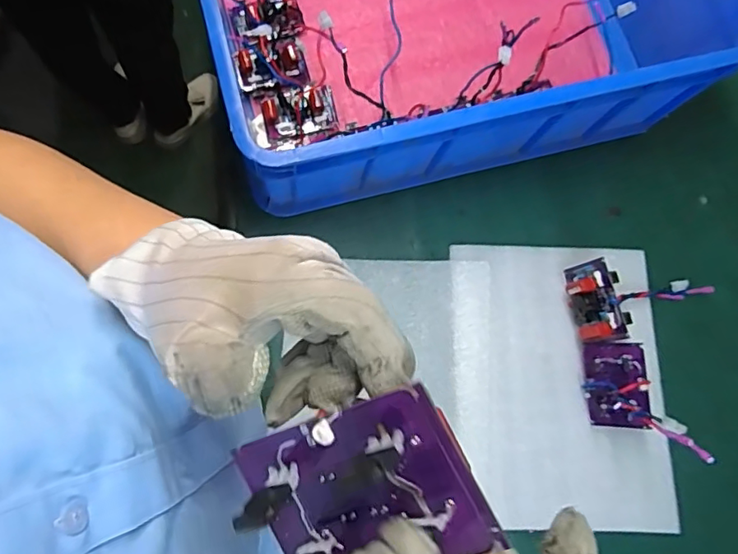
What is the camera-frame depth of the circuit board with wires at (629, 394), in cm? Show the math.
Edge pixels: (623, 339), (704, 463)
Actual size across the line of sight ≈ 16.5 cm
Apparent size = sqrt((704 - 623)^2 + (463 - 339)^2) = 148 px
Focal length ≈ 540 px
Distance = focal length * actual size / apparent size = 540 * 16.5 / 148 = 60.2 cm
